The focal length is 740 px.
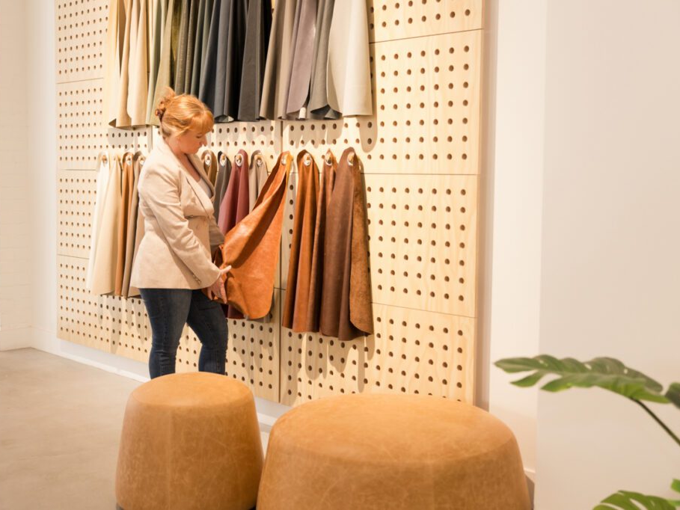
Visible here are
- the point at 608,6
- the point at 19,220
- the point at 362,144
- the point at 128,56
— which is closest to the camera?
the point at 608,6

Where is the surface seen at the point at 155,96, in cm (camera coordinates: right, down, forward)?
(-107, -93, 432)

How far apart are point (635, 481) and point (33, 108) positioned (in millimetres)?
5055

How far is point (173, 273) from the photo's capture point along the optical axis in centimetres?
342

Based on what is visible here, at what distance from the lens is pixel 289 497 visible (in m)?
2.15

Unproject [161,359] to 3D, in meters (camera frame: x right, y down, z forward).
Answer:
(-0.86, 0.50, 3.57)

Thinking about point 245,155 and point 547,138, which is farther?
point 245,155

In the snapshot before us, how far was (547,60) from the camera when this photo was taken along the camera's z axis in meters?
2.31

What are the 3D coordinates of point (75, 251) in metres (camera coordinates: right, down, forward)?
(-1.88, -0.02, 5.26)

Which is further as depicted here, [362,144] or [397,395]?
[362,144]

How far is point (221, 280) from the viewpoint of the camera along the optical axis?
11.7 feet

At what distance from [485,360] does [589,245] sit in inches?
39.0

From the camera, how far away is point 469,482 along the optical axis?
81.6 inches

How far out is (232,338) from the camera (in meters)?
4.14

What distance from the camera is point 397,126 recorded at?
330 centimetres

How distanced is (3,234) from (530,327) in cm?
434

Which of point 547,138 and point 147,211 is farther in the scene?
point 147,211

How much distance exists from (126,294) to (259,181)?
1286 mm

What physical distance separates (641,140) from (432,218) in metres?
1.16

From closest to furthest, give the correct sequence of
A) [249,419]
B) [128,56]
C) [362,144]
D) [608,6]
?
[608,6] → [249,419] → [362,144] → [128,56]

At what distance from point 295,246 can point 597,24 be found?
1848 mm

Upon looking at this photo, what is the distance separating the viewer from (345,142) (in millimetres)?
3518

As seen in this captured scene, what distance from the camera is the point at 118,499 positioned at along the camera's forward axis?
2.78 m
